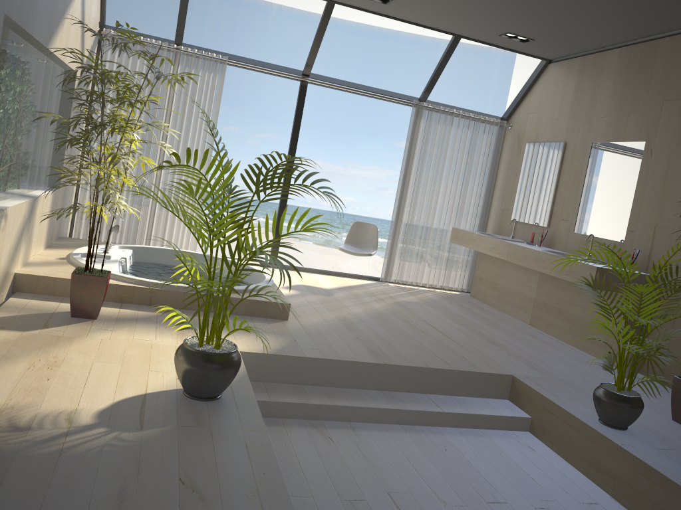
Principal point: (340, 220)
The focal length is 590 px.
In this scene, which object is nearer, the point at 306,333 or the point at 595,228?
the point at 306,333

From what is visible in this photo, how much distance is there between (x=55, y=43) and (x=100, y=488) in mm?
3069

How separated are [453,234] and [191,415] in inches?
187

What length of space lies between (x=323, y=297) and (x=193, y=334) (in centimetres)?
192

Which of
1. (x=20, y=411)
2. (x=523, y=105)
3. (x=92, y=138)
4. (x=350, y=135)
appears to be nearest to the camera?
(x=20, y=411)

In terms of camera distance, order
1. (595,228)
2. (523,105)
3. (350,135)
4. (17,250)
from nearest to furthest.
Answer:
(17,250)
(595,228)
(523,105)
(350,135)

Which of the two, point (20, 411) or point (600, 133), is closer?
point (20, 411)

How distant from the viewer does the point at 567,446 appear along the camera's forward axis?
132 inches

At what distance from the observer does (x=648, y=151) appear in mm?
4871

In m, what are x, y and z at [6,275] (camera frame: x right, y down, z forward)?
(-2.01, 0.34, 3.55)

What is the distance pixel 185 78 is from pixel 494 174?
3.63m

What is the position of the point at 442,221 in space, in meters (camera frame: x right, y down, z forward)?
(1.19, 0.02, 6.84)

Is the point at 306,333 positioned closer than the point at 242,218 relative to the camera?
No

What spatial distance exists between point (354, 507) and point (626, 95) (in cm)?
435

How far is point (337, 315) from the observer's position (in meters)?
4.75

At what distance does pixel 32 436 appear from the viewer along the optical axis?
2061 millimetres

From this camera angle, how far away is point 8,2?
275cm

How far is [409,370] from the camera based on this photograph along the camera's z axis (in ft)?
12.2

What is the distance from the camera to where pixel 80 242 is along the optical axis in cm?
520

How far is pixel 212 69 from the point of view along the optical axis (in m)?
5.94

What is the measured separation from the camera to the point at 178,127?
5.95 m

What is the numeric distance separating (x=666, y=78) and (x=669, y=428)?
2.85 metres

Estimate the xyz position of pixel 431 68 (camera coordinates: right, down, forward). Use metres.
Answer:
(2.60, -4.30, 16.75)
